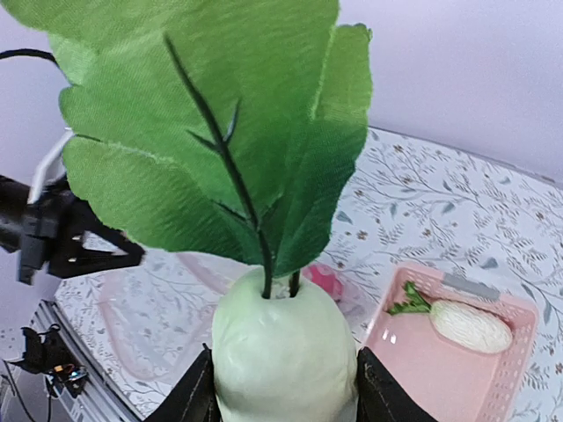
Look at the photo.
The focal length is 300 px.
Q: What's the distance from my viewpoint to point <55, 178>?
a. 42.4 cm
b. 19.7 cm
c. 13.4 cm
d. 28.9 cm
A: b
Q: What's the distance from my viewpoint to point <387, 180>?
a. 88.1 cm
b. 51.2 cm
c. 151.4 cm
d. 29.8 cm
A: b
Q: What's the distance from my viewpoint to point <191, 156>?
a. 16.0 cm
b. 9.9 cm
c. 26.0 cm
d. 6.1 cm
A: d
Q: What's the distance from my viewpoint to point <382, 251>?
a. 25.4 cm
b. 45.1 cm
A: b
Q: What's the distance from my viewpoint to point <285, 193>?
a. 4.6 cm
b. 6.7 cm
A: b
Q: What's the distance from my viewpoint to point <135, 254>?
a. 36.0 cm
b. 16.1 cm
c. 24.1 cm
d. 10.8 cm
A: c
